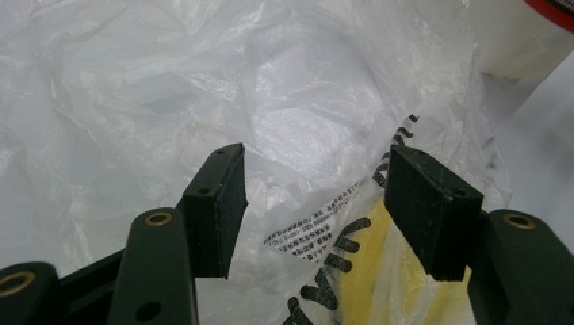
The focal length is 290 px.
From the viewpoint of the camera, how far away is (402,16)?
0.965 ft

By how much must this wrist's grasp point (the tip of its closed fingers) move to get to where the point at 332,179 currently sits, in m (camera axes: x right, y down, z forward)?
(0.021, 0.004, 0.083)

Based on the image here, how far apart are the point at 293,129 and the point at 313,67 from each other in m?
0.068

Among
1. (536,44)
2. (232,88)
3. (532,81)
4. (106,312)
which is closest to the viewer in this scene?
(106,312)

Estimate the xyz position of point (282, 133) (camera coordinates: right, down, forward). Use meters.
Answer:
(-0.004, -0.020, 0.205)

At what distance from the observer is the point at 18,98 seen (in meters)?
0.177

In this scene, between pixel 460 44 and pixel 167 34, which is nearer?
pixel 167 34

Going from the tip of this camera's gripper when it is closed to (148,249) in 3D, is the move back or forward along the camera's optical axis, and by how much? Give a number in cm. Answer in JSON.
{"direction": "back", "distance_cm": 5.3}

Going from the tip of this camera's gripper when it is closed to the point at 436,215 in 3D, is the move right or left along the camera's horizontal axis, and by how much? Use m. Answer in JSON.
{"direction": "right", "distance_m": 0.028}

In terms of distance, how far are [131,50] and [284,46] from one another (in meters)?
0.117

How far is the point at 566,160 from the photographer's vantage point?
0.281 m

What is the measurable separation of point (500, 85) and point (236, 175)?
33.1 cm

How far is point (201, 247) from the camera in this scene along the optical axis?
76 mm

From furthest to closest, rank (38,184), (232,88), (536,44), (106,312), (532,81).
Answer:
(532,81), (536,44), (232,88), (38,184), (106,312)

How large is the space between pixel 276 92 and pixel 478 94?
0.205 metres

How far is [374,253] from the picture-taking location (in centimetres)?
14.6

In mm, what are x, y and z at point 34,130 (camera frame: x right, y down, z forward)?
(-149, -19, 171)

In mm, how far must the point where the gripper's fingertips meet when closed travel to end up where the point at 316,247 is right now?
74

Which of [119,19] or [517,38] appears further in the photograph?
[517,38]

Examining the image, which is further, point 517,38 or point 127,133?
point 517,38

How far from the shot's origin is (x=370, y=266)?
144 millimetres

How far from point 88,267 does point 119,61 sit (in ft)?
0.594

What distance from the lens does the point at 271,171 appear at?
18.3 cm

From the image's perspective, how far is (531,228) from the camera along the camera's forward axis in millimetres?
63

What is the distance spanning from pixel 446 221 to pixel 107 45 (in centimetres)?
23.6

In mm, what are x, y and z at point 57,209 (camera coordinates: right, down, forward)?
(-124, 25, 157)

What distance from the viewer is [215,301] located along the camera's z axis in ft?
0.470
